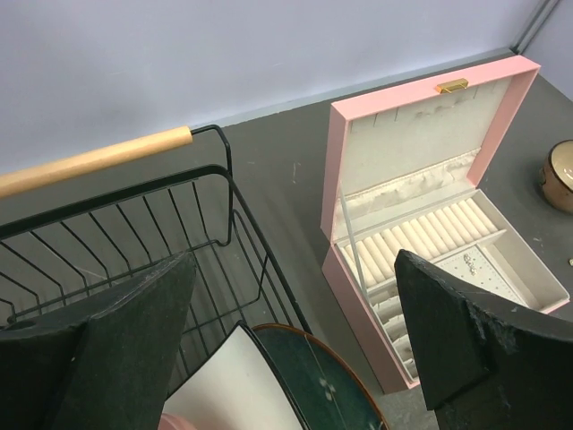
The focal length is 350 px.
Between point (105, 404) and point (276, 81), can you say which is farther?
point (276, 81)

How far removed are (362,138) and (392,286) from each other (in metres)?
0.175

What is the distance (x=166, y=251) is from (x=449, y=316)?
43.6 cm

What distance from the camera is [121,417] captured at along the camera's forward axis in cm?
8.9

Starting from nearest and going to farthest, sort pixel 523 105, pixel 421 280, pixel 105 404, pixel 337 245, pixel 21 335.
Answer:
pixel 21 335, pixel 105 404, pixel 421 280, pixel 337 245, pixel 523 105

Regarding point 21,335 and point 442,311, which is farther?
point 442,311

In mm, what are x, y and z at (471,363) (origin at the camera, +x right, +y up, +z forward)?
(44, -36, 85)

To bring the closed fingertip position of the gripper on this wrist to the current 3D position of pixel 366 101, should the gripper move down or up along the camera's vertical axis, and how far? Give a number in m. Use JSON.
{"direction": "up", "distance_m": 0.119}

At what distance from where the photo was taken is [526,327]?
69 millimetres

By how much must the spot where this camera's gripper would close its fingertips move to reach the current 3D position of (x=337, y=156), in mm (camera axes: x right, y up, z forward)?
(42, 74, 178)

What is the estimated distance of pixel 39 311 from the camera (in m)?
0.418

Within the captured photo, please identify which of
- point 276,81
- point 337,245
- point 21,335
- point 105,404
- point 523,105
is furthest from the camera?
point 523,105

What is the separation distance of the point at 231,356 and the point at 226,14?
45.6 centimetres

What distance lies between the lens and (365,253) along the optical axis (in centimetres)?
42.4

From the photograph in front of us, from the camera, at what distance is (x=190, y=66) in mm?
531

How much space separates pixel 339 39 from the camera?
2.003ft

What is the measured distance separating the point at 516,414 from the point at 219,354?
9.03 inches

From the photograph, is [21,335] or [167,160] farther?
[167,160]

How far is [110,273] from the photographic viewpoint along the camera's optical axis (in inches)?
17.76

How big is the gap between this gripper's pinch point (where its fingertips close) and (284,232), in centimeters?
36.0

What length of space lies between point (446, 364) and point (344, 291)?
1.085ft

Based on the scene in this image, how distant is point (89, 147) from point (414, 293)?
594 millimetres

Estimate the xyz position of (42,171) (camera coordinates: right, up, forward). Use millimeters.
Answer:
(-211, 37, 293)

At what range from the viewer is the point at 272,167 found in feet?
1.873

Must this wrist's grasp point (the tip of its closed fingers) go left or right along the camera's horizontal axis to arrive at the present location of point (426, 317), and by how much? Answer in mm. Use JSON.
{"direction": "right", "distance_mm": 43}

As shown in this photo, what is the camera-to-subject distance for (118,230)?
48.5 cm

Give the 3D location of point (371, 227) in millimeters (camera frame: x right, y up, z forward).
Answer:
(98, -15, 431)
